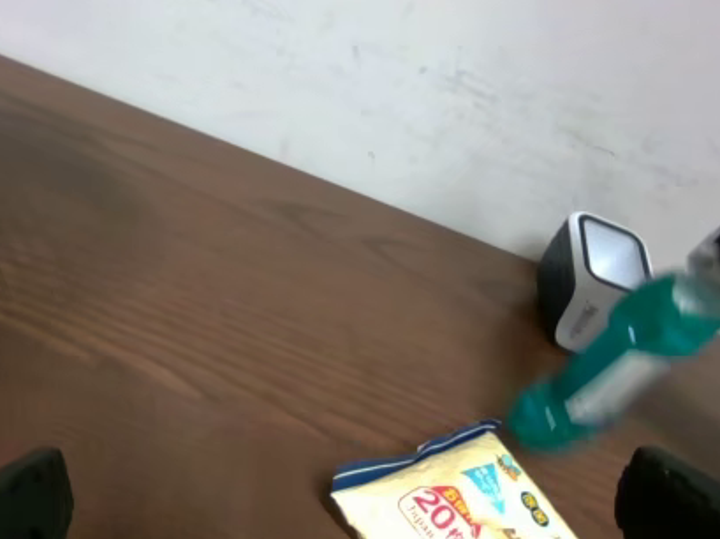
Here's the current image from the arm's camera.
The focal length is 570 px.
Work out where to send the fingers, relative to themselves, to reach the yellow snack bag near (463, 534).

Your fingertips get to the yellow snack bag near (463, 534) if you move the hand 5.8 centimeters right, 14.4 centimeters down and 10.9 centimeters forward.

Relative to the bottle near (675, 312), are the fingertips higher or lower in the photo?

In the photo, the fingertips appear lower than the bottle near (675, 312).

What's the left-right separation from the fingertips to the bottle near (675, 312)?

Centering the tool tip on the bottle near (675, 312) calls for a sideways translation of 16.2 centimeters right.

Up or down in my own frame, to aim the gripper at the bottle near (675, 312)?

In the end effector's frame, pointing straight at the bottle near (675, 312) requires the gripper to move down.

